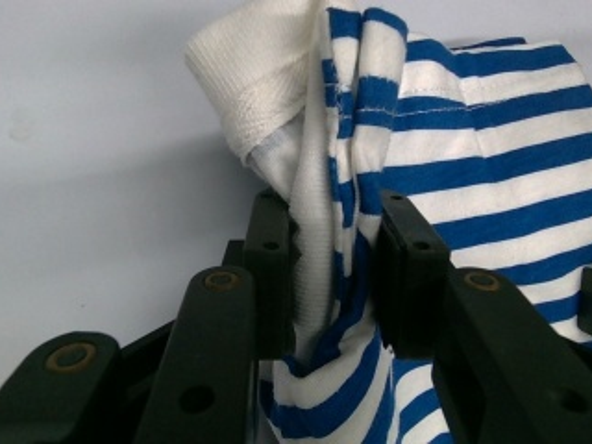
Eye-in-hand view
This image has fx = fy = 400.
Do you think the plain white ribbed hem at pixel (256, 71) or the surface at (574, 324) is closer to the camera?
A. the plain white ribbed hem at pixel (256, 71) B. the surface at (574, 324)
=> A. the plain white ribbed hem at pixel (256, 71)
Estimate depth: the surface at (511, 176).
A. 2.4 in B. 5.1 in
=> B. 5.1 in
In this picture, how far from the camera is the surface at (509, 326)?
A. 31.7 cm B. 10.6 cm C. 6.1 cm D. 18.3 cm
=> C. 6.1 cm
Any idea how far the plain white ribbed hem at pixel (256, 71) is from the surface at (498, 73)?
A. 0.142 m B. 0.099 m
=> B. 0.099 m
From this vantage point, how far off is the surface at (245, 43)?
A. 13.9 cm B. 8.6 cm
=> B. 8.6 cm
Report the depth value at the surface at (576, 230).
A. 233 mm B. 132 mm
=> B. 132 mm
